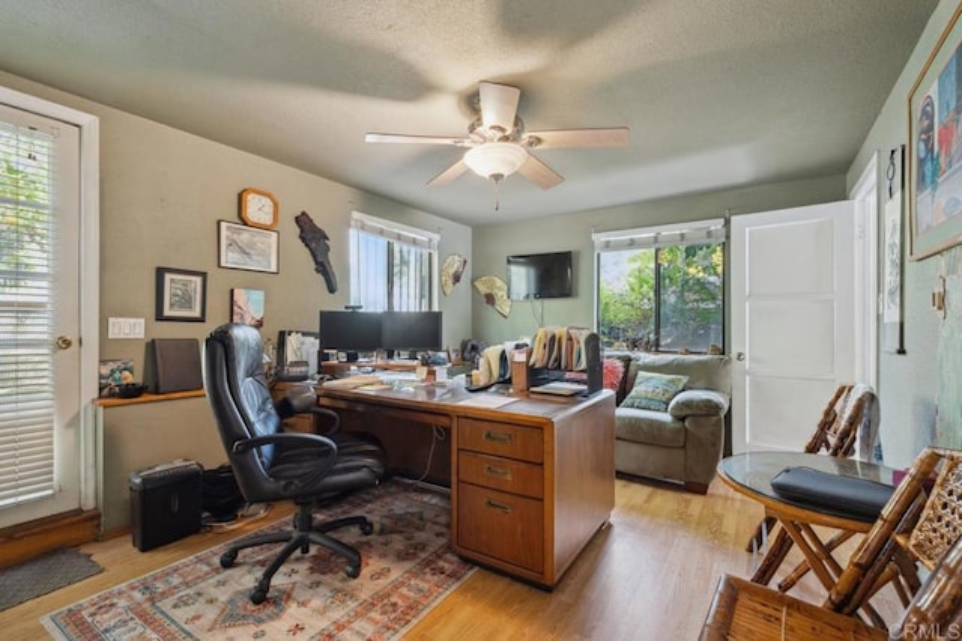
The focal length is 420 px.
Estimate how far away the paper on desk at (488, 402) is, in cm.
199.1
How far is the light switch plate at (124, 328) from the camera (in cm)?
240.8
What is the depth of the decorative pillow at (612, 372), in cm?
373.2
